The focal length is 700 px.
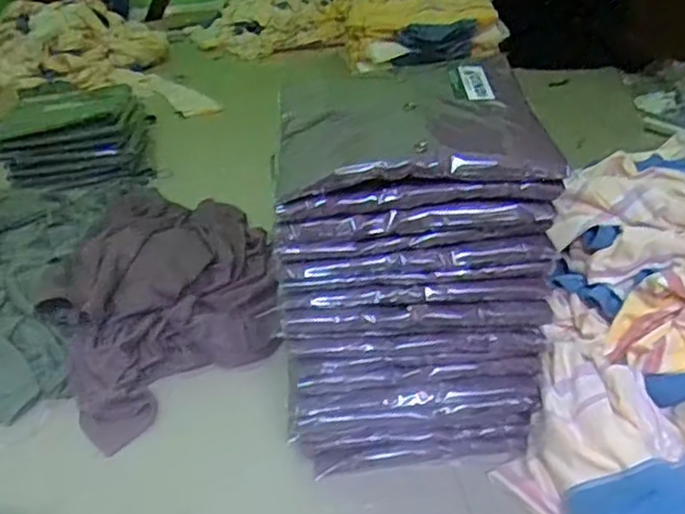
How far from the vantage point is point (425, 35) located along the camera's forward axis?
6.203 ft

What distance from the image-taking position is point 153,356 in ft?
2.986

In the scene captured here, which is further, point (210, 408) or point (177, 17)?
point (177, 17)

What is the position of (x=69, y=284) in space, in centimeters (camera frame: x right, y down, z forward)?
(-40.6, 4.1, 101.2)

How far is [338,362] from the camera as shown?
713mm

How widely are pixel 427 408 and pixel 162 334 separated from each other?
1.278 ft

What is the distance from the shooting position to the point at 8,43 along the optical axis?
7.484ft

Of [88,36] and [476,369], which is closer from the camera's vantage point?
[476,369]

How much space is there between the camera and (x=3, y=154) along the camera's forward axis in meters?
1.471

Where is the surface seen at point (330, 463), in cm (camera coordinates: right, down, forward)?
(-1.4, 22.7, 76.6)

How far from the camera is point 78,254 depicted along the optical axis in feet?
3.555

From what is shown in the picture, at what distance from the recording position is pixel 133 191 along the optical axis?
1.340 metres

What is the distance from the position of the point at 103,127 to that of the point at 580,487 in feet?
3.948

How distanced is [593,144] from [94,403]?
1185mm

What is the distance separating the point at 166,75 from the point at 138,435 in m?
1.630

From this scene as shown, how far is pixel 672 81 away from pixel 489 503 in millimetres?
1398

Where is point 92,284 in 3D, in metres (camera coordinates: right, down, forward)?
(-0.365, 0.040, 0.995)

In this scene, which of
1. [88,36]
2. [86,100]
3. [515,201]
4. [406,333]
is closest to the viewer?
[515,201]

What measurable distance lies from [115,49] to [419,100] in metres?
1.865

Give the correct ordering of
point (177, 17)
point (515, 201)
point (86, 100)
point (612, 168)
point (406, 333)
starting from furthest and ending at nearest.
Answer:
point (177, 17) > point (86, 100) > point (612, 168) > point (406, 333) > point (515, 201)

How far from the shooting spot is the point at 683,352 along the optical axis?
0.742 metres

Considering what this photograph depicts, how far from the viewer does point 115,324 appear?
0.935 metres

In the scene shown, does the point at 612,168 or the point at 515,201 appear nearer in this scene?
the point at 515,201
